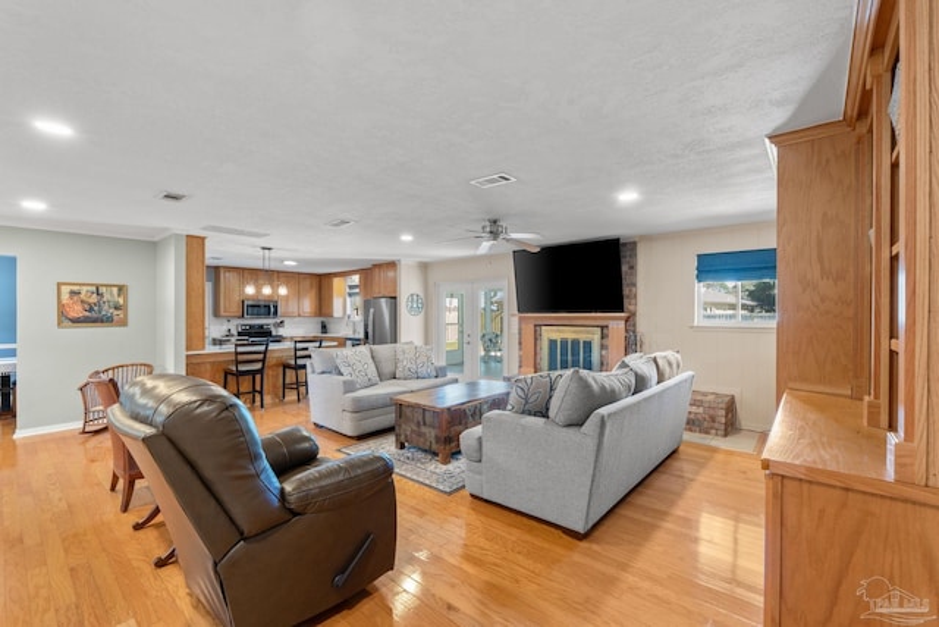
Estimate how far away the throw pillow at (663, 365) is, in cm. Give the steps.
Edges: (658, 351), (667, 380)
True size ≈ 27.6 cm
Apparent size = √((667 - 658)² + (380 - 351)²) = 30 px
Focal length ≈ 420 px
Distance = focal length × true size / apparent size = 420 × 27.6 / 30 = 386.4 cm
